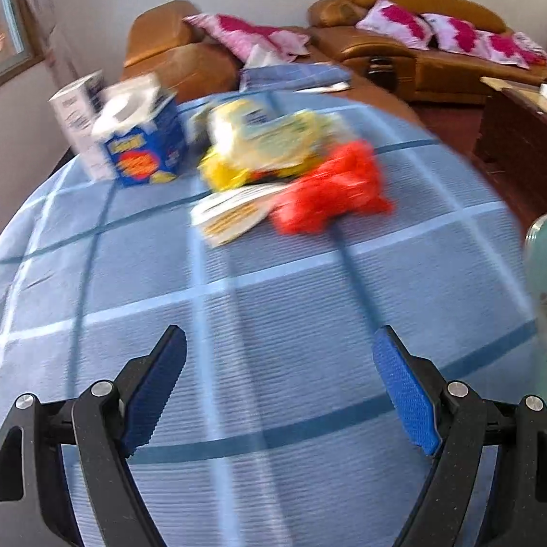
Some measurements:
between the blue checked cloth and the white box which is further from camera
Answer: white box
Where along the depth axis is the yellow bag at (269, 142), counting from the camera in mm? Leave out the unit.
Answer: 221
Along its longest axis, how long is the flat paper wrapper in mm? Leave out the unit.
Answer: 75
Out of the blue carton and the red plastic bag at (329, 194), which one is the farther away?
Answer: blue carton
